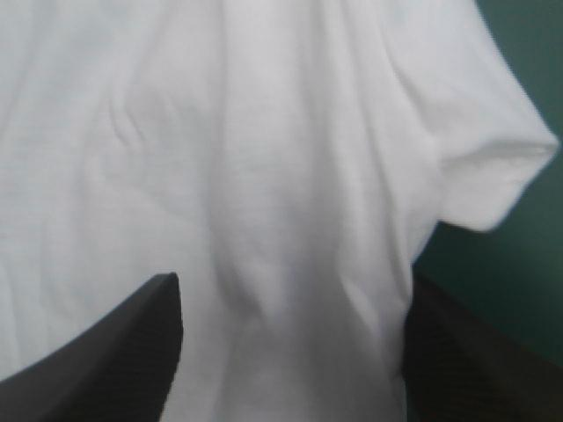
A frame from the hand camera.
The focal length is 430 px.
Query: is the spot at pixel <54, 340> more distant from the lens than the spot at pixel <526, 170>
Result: Yes
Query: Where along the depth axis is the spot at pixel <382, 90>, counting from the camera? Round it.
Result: Approximately 12 cm
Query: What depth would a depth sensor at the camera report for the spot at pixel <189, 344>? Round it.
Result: Approximately 15 cm
